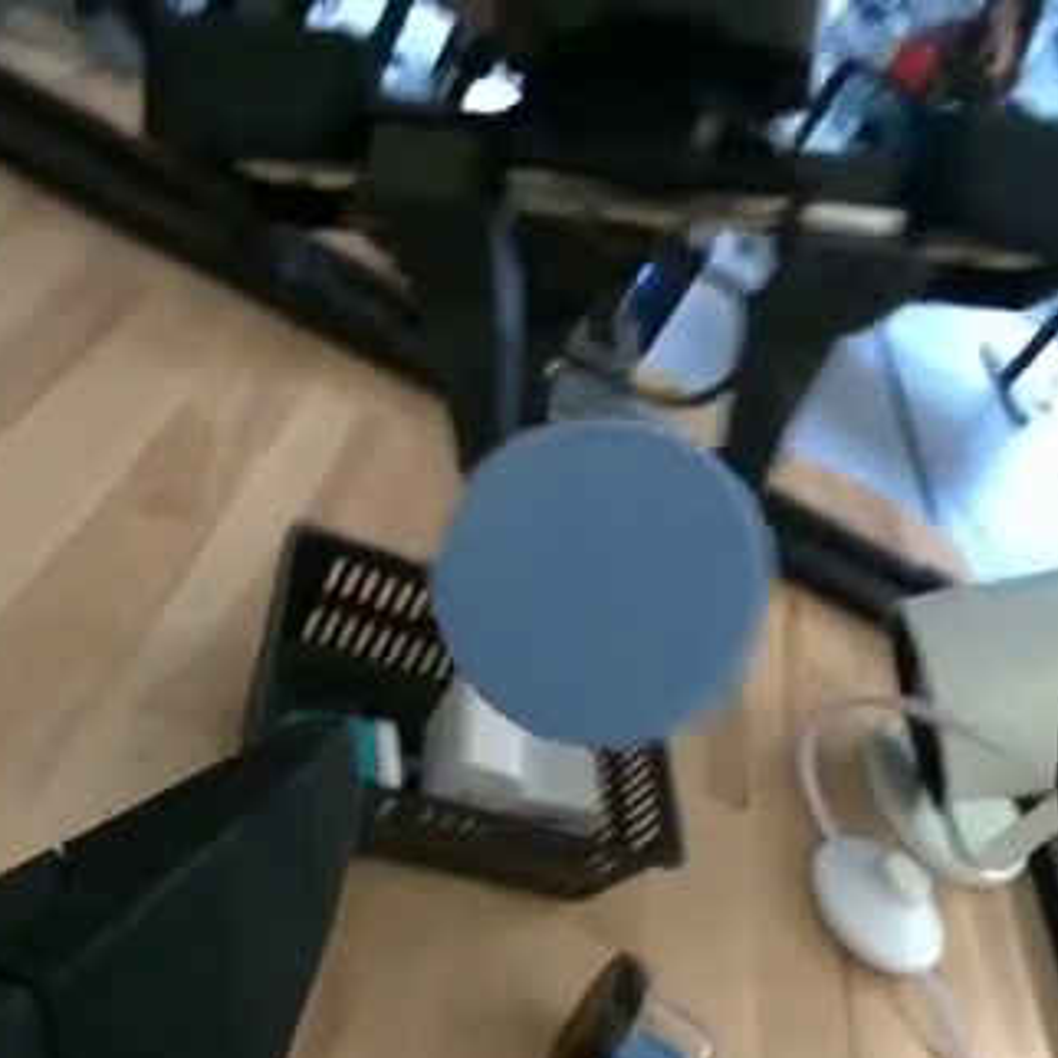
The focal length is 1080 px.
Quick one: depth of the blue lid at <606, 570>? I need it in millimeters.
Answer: I'd say 137 mm.
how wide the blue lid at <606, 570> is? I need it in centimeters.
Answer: Something like 4.2 cm.
